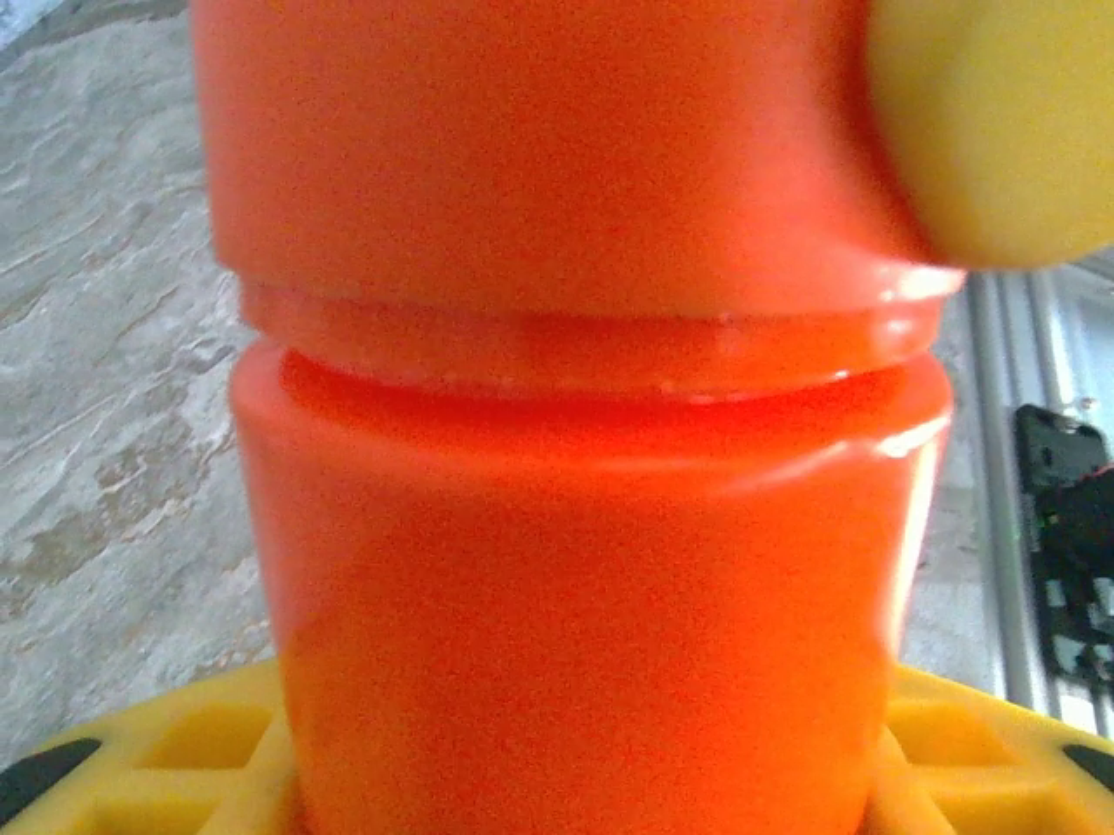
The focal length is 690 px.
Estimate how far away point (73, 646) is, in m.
0.298
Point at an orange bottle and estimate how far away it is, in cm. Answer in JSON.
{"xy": [594, 400], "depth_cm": 4.7}
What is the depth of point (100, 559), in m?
0.317
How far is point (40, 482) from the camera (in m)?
0.327
